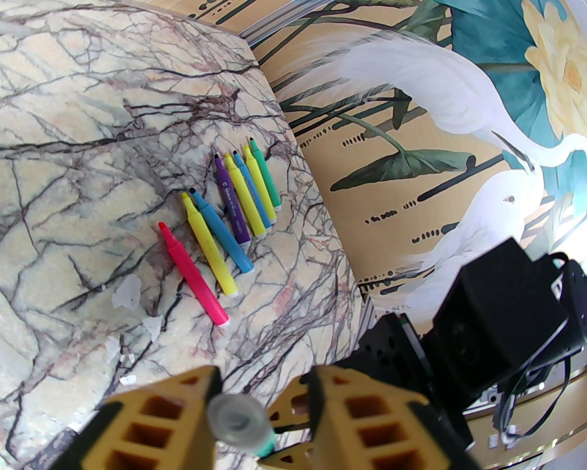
The surface at <447, 195> is at a depth of 607 millimetres.
The 3D distance between the surface at <204, 305> and the surface at <265, 115> comes to 402 millimetres.
The camera's distance to the surface at <360, 58> comes out to 591 millimetres.
Between the surface at <296, 71> and the surface at <204, 305>, the one that comes first in depth is the surface at <204, 305>.
Ranking the surface at <236, 217> and the surface at <41, 285> by depth, the farther comes out as the surface at <236, 217>.
The distance from the camera to the surface at <265, 115> is 565 millimetres.
